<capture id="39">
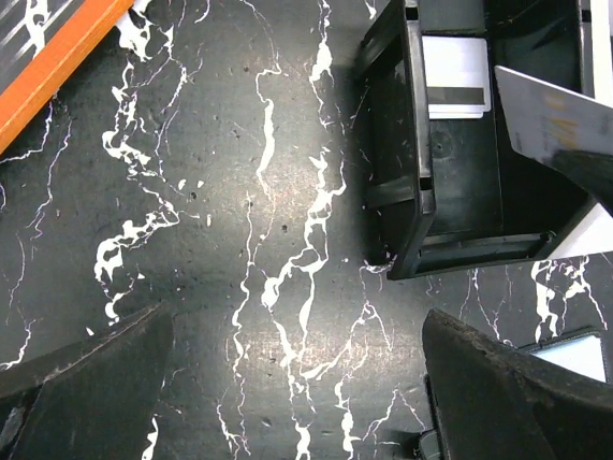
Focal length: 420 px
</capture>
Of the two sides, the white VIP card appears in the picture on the right.
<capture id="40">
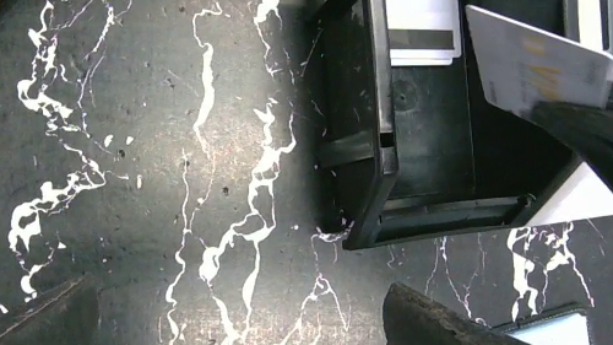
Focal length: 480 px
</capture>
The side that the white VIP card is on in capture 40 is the right.
